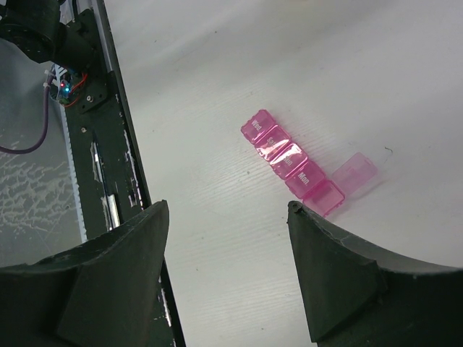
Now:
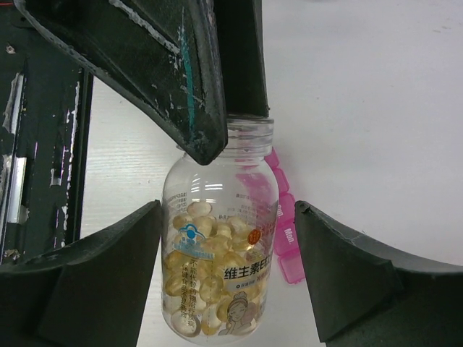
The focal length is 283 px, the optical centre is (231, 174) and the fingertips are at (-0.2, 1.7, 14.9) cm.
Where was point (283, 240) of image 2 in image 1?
[299, 184]
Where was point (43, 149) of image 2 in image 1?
[120, 184]
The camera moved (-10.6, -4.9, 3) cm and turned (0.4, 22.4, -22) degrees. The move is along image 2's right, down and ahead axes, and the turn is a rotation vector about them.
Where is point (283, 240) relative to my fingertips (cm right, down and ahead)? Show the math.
Same point in image 1: (299, 184)
Lens distortion: small
Without the rotation = (299, 184) rotated by (-0.4, -22.4, 22) degrees = (180, 189)
Parallax in x = 180 - 283 = -103 px
Pixels from centre = 180 - 231 = -51 px
Depth = (focal length × move right - pixels from centre × move ahead) / parallax = (283 × (-10.6) - (-51) × 3) / (-103) = (-2999.8 - (-153)) / (-103) = -2846.8 / (-103) = 27.6 cm
Right of the camera = (x - centre x) × depth / focal length = (283 - 231) × 27.6 / 283 = 5.1 cm
Down from the camera = (y - centre y) × depth / focal length = (240 - 174) × 27.6 / 283 = 6.4 cm
Offset = (right, down, depth) - fingertips = (5.1, 6.4, 27.6) - (-0.2, 1.7, 14.9) = (5.3, 4.7, 12.7) cm
Between the fingers? no
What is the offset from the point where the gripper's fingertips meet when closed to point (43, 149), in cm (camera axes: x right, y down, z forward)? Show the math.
Same point in image 1: (120, 184)
Lens distortion: small
Without the rotation = (120, 184) rotated by (-0.4, -22.4, 22) degrees = (-31, 109)
Parallax in x = -31 - 43 = -74 px
Pixels from centre = -31 - 231 = -262 px
Depth = (focal length × move right - pixels from centre × move ahead) / parallax = (283 × (-10.6) - (-262) × 3) / (-74) = (-2999.8 - (-786)) / (-74) = -2213.8 / (-74) = 29.9 cm
Right of the camera ≈ -20.1 cm
Down from the camera ≈ -2.7 cm
Offset = (right, down, depth) - fingertips = (-20.1, -2.7, 29.9) - (-0.2, 1.7, 14.9) = (-19.9, -4.4, 15.0) cm
Between the fingers? no
